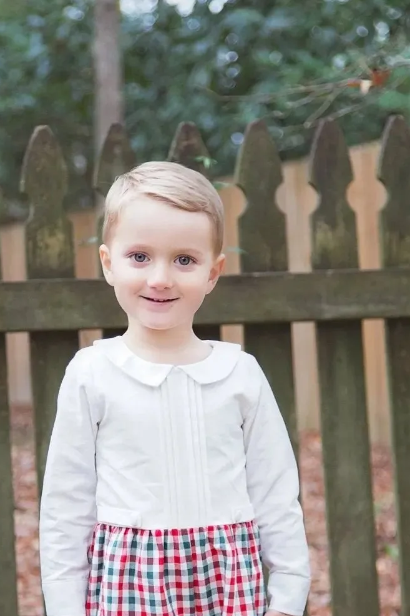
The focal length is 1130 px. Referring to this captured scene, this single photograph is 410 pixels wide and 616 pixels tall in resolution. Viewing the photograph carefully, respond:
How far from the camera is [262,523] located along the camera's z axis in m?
2.22

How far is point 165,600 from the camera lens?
6.84 ft

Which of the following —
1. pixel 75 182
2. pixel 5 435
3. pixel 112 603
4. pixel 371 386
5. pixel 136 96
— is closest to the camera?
pixel 112 603

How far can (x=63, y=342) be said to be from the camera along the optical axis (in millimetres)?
3205

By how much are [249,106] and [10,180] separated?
465cm

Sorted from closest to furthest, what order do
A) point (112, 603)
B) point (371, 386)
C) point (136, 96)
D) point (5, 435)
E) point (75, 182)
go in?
point (112, 603) → point (5, 435) → point (371, 386) → point (136, 96) → point (75, 182)

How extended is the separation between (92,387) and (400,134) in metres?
1.55

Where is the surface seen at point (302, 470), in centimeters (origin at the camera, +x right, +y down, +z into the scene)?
(62, 102, 708)

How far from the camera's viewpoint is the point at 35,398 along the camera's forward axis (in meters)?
3.24

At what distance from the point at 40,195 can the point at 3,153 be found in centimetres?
881

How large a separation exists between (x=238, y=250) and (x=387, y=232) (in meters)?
0.44

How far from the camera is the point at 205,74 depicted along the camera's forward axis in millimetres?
8827

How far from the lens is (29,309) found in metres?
3.11

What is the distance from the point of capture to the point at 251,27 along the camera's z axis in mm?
8679

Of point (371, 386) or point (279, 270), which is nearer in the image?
point (279, 270)

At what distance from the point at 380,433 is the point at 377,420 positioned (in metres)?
0.09

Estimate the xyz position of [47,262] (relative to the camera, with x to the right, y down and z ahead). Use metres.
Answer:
(-0.44, -0.12, 3.19)

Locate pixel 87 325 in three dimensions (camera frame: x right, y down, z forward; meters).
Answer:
(-0.32, 0.05, 3.11)

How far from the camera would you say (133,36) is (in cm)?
1062

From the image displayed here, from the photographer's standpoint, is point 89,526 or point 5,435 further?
point 5,435

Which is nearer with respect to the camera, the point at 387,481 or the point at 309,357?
the point at 387,481

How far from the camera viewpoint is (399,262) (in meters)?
3.30

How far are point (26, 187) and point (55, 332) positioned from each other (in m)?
0.42
